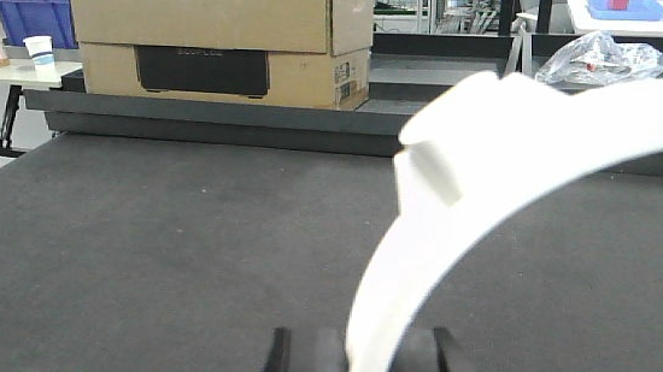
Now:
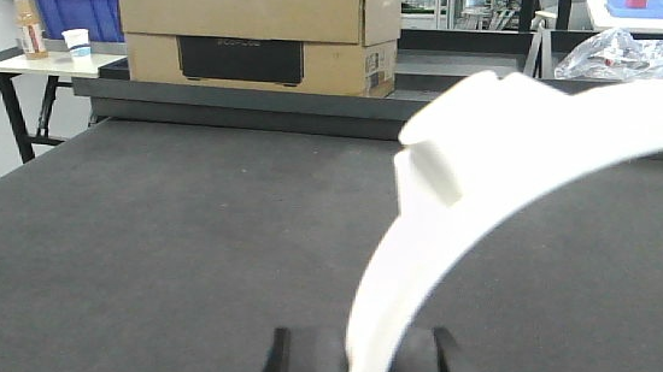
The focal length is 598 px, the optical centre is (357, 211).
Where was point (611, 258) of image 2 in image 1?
[595, 287]
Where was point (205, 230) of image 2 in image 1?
[157, 260]
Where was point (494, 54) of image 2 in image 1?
[474, 59]
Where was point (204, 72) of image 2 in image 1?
[164, 84]
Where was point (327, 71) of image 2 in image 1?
[294, 82]
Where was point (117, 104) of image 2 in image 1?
[72, 117]
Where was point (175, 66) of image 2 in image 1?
[133, 78]
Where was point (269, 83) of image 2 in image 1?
[232, 95]
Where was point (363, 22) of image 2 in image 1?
[331, 30]
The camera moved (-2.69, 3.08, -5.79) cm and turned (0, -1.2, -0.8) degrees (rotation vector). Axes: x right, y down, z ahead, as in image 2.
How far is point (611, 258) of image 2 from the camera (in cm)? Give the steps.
Same point in image 1: (595, 287)
Lens distortion: small
With the camera's turn undone = (595, 287) rotated by (0, 1.2, 0.8) degrees = (609, 291)
Disparity in y = 291 - 258 = 33 px
Pixels from centre = 291 - 211 = 80 px
Depth = (focal length * move down - pixels from centre * move ahead) / disparity = (598 * 3.08 - 80 * (-5.79)) / 33 = (1841.84 - (-463.2)) / 33 = 2305.04 / 33 = 69.8 cm
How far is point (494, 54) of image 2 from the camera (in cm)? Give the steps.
Same point in image 1: (474, 59)
Lens distortion: small
With the camera's turn undone = (474, 59) rotated by (0, 1.2, 0.8) degrees = (489, 60)
Disparity in y = 60 - 54 = 6 px, too small to triangulate
Depth by eye ~ 179.6 cm
